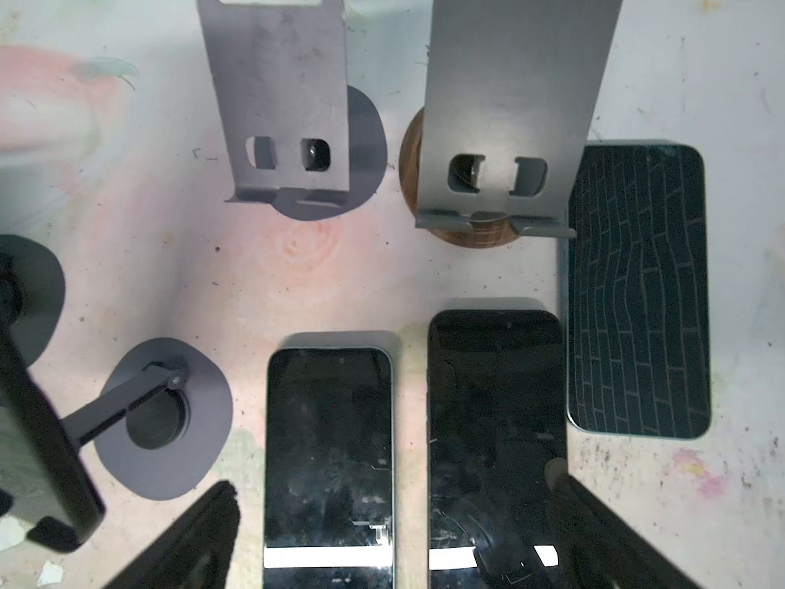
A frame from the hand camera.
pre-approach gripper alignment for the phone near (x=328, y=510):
31 mm left and 92 mm down
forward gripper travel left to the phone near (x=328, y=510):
57 mm
